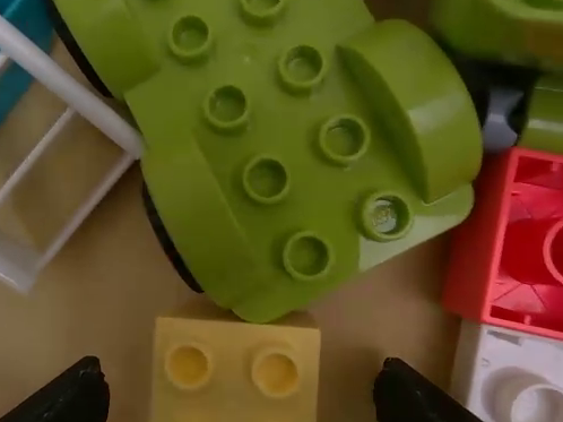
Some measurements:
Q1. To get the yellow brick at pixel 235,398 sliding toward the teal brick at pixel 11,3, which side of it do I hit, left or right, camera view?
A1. Right.

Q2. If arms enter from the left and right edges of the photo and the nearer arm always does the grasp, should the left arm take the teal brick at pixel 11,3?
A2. Yes.

